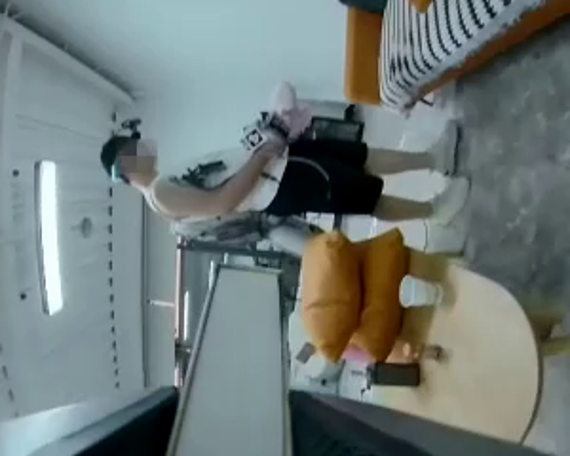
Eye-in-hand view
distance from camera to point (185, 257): 373.5 centimeters
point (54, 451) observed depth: 3.9 centimeters
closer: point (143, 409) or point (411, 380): point (143, 409)
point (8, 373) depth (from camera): 163.4 centimeters
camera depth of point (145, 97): 294.0 centimeters
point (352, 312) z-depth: 79.0 centimeters
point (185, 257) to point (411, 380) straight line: 351.9 centimeters
